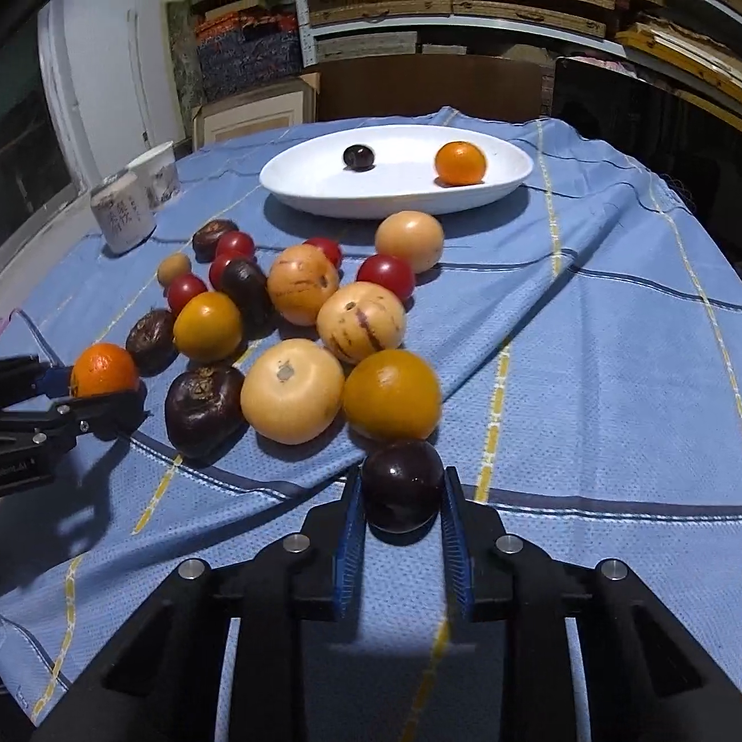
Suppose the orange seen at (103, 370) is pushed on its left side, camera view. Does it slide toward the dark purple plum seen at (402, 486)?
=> Yes
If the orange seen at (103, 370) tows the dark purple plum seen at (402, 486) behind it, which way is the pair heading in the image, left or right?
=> Left
